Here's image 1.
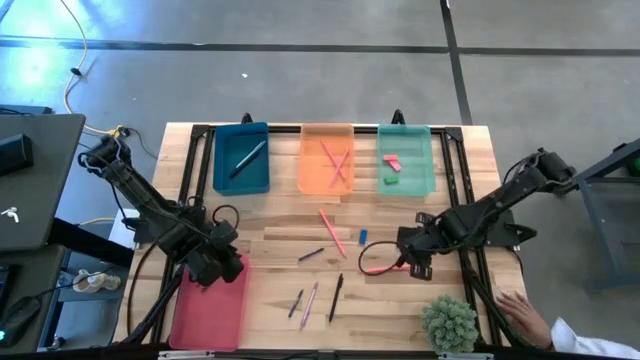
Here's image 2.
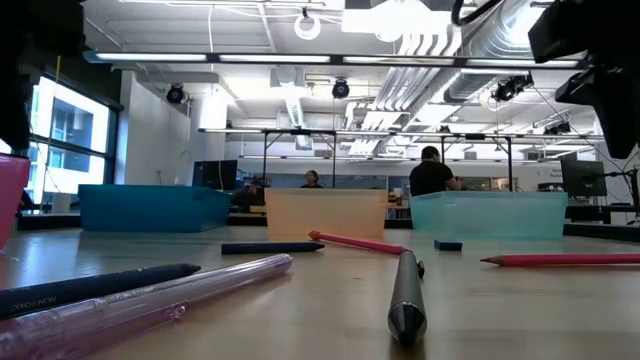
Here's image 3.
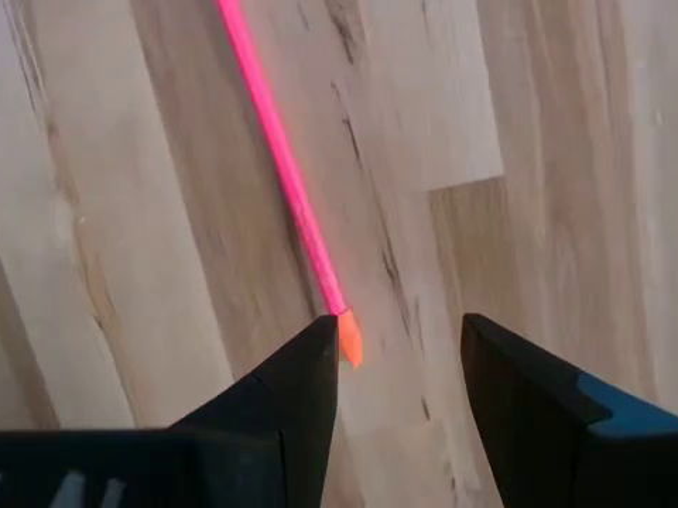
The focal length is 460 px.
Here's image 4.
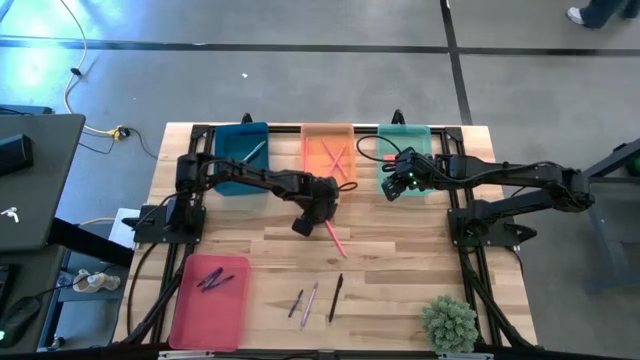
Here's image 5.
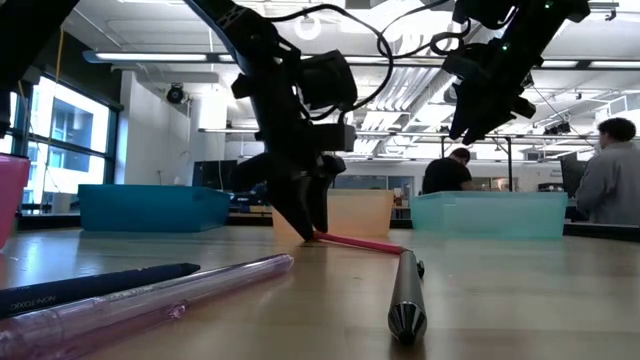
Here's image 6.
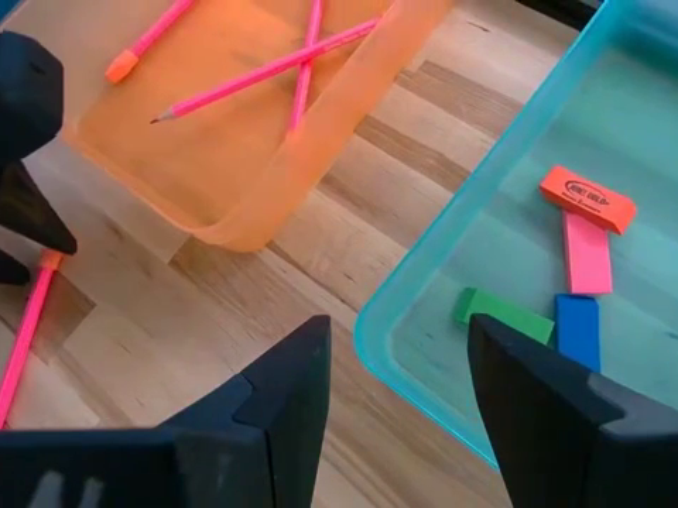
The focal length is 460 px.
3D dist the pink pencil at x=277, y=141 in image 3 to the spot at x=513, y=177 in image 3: 0.096 m
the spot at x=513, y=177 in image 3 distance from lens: 0.180 m
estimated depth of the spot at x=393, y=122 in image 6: 0.288 m
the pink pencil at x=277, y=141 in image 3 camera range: 0.185 m
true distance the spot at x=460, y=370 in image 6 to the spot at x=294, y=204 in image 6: 0.134 m
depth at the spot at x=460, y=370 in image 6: 0.239 m
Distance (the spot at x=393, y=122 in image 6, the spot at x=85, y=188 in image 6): 0.205 m
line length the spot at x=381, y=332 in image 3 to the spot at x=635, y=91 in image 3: 0.139 m
